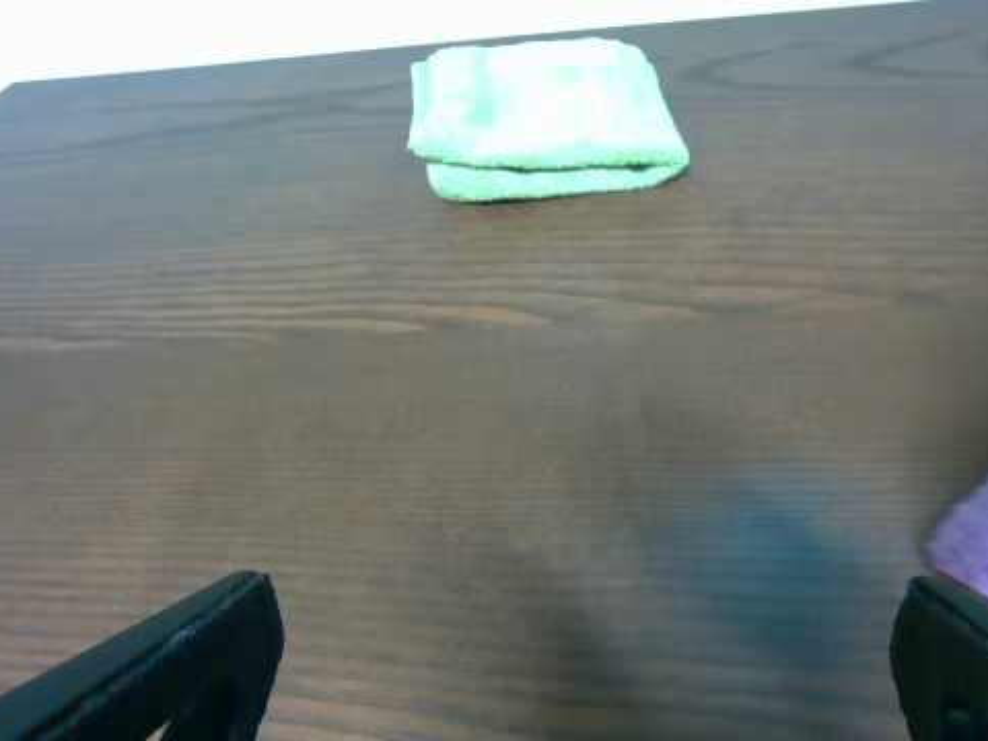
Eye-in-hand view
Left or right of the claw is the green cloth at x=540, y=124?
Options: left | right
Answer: left
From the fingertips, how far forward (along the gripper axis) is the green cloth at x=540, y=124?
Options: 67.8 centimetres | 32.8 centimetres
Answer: 32.8 centimetres
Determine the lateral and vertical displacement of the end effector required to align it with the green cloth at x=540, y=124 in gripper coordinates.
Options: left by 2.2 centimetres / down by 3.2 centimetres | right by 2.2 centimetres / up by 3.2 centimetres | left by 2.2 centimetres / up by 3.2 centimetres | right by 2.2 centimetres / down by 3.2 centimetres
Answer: left by 2.2 centimetres / up by 3.2 centimetres
